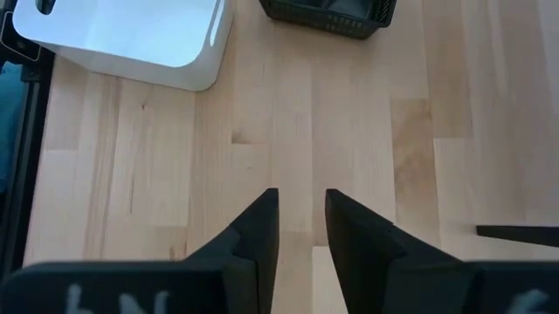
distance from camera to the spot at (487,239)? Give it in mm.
304 mm.
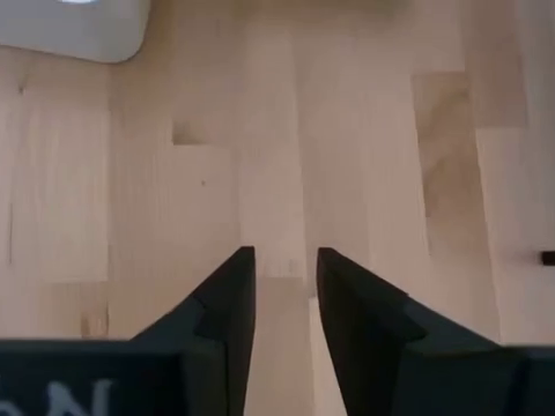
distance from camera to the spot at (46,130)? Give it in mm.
255 mm.
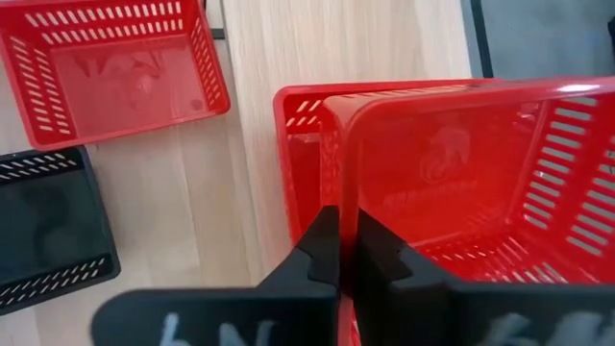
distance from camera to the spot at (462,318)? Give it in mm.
36 mm.
